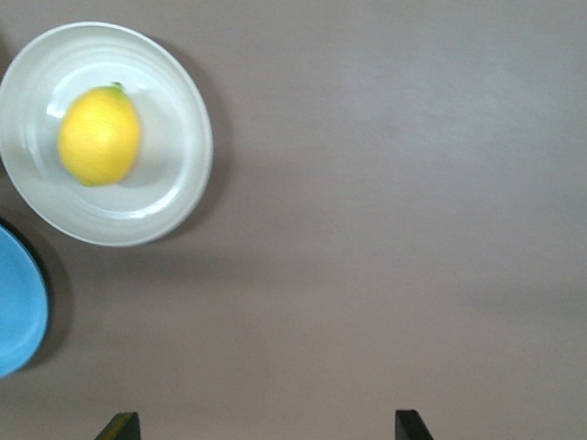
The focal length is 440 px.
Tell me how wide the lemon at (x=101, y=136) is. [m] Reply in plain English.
It's about 0.064 m across.
